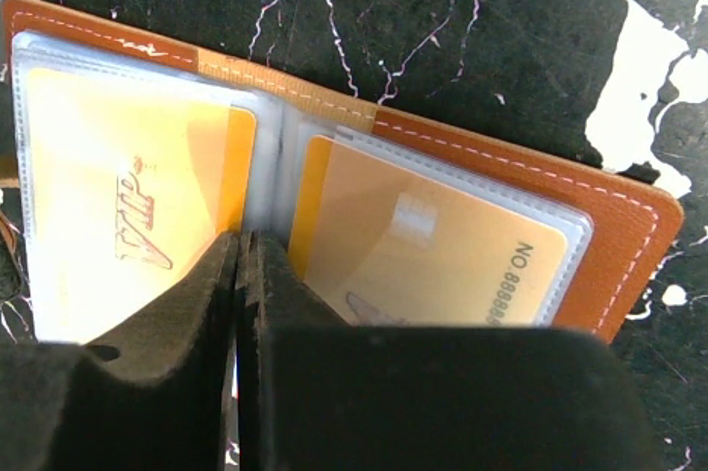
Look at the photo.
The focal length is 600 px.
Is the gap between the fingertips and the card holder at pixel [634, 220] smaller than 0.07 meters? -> No
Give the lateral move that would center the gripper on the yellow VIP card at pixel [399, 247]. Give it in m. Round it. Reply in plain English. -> Approximately 0.03 meters to the right.
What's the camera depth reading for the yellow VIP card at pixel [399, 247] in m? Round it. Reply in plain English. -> Around 0.12 meters.
